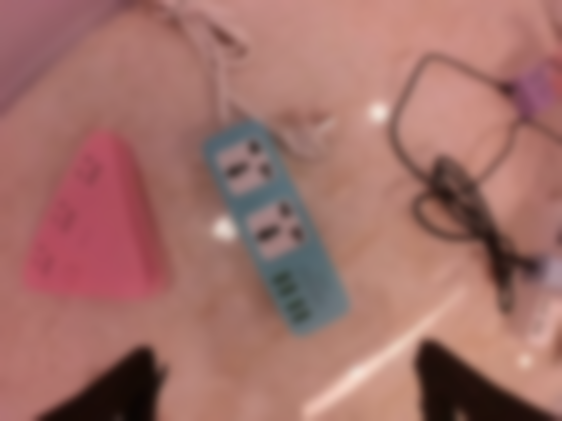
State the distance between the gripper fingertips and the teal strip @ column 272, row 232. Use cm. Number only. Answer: 12.5
